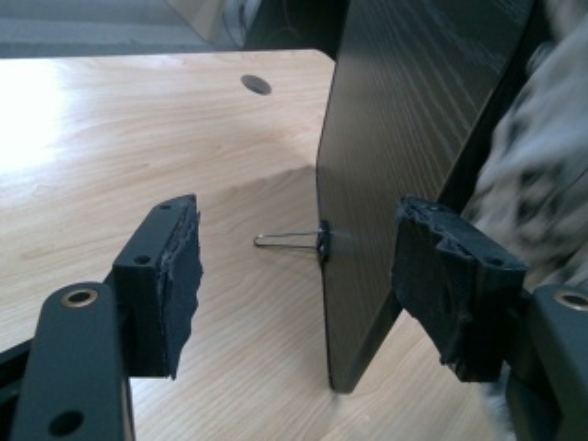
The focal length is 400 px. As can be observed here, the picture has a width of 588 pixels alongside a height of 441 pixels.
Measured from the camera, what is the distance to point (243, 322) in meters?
0.33

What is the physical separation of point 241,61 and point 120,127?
27.8cm

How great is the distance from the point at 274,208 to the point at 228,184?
5.6 cm

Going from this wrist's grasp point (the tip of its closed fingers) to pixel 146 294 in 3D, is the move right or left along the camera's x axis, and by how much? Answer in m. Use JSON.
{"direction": "left", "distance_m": 0.026}

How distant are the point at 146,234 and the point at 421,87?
0.16m

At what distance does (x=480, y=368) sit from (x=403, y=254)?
31mm

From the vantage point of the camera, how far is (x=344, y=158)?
0.35 m

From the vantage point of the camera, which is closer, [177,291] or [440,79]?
[177,291]

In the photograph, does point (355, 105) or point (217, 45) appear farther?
point (217, 45)

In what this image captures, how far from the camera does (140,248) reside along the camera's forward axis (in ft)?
0.25

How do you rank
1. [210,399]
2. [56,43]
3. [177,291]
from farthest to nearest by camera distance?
[56,43]
[210,399]
[177,291]

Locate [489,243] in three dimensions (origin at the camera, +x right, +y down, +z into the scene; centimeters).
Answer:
(3.8, 0.5, 8.3)

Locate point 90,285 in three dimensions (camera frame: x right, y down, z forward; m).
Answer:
(-0.037, 0.012, 0.070)

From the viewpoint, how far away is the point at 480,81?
14.6cm

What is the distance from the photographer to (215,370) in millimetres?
290

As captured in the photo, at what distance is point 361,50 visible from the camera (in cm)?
33.1

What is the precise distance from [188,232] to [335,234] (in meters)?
0.28

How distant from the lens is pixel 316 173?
0.50 m

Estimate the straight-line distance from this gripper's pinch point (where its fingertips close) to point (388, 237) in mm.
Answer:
125

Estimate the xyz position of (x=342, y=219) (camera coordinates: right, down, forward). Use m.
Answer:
(0.039, -0.001, 0.338)

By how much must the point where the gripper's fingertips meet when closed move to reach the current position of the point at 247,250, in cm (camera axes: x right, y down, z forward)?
(-4.5, 2.7, 26.6)

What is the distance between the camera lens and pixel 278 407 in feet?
0.97

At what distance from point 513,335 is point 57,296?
0.08 m

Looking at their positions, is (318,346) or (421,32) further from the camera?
(318,346)

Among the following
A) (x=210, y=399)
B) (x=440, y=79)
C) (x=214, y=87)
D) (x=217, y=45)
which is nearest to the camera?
(x=440, y=79)

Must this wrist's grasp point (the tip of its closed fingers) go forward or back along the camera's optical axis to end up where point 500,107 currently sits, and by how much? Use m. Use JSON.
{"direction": "forward", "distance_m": 0.023}

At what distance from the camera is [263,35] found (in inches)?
64.57
